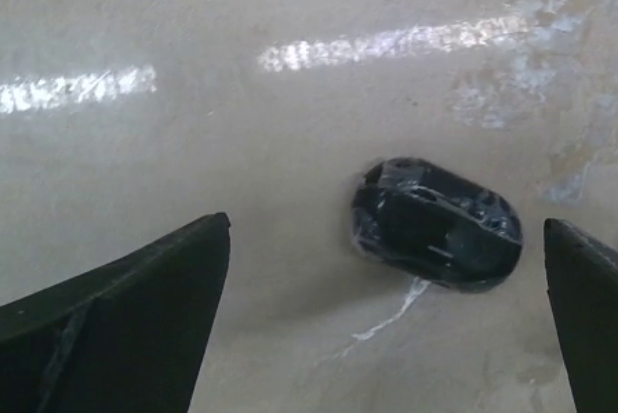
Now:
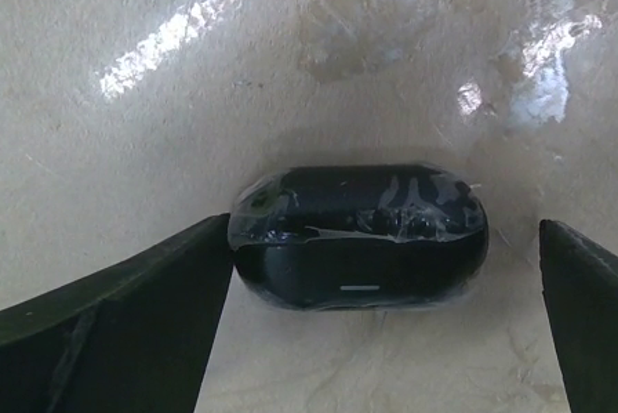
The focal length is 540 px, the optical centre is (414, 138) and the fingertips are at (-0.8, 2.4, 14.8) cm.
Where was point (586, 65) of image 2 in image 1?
[597, 182]
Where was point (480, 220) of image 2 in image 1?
[524, 241]
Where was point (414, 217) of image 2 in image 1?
[494, 216]
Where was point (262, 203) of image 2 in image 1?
[405, 166]
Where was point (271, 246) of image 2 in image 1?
[400, 195]
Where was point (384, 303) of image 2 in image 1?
[442, 273]
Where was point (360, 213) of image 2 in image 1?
[464, 199]
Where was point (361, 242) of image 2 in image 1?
[458, 217]
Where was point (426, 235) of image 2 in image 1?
[496, 230]
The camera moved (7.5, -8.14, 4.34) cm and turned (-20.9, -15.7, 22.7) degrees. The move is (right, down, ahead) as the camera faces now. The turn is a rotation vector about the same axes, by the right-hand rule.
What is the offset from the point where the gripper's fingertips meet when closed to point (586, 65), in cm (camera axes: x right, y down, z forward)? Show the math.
In image 1: (597, 182)
Lens distortion: small
With the camera's turn undone = (597, 182) rotated by (20.9, 15.7, -22.7) degrees = (762, -152)
Parallax in y = -152 − 65 = -217 px
Pixels from centre = -152 − 138 = -290 px
Depth = (focal length × move down − pixels from centre × move ahead) ÷ parallax = (540 × (-8.14) − (-290) × 4.34) ÷ (-217) = (-4395.6 − (-1258.6)) ÷ (-217) = -3137 ÷ (-217) = 14.5 cm
Right of the camera = (x − centre x) × depth ÷ focal length = (586 − 414) × 14.5 ÷ 540 = 4.6 cm
Down from the camera = (y − centre y) × depth ÷ focal length = (65 − 138) × 14.5 ÷ 540 = -2.0 cm
Offset = (right, down, depth) − fingertips = (4.6, -2.0, 14.5) − (-0.8, 2.4, 14.8) = (5.4, -4.4, -0.3) cm
Is that point where the fingertips would close? no
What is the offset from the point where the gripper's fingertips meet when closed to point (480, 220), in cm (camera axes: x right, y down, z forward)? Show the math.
In image 1: (524, 241)
Lens distortion: small
With the camera's turn undone = (524, 241) rotated by (20.9, 15.7, -22.7) degrees = (687, -43)
Parallax in y = -43 − 220 = -263 px
Pixels from centre = -43 − 138 = -181 px
Depth = (focal length × move down − pixels from centre × move ahead) ÷ parallax = (540 × (-8.14) − (-181) × 4.34) ÷ (-263) = (-4395.6 − (-785.54)) ÷ (-263) = -3610.06 ÷ (-263) = 13.7 cm
Right of the camera = (x − centre x) × depth ÷ focal length = (480 − 414) × 13.7 ÷ 540 = 1.7 cm
Down from the camera = (y − centre y) × depth ÷ focal length = (220 − 138) × 13.7 ÷ 540 = 2.1 cm
Offset = (right, down, depth) − fingertips = (1.7, 2.1, 13.7) − (-0.8, 2.4, 14.8) = (2.5, -0.3, -1.1) cm
Is that point where the fingertips would close? maybe
